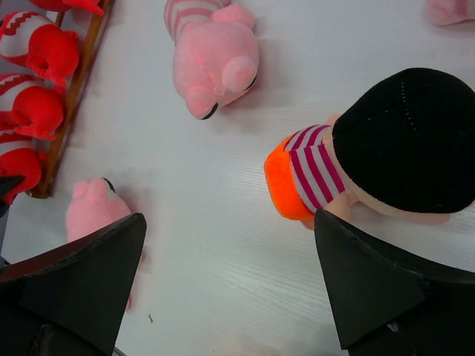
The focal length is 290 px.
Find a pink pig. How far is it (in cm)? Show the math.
Location: (217, 51)
Opposite edges: (174, 61), (257, 50)
Span in pixels = √((257 - 174)² + (61 - 50)²) = 84 px
Actual span ≈ 9.3 cm
Depth = focal length · actual span / span in pixels = 290 · 9.3 / 84 = 32.1 cm
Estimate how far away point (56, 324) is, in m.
0.077
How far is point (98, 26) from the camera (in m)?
0.554
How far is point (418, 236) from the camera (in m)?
0.249
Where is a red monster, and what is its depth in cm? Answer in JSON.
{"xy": [33, 44], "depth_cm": 52.9}
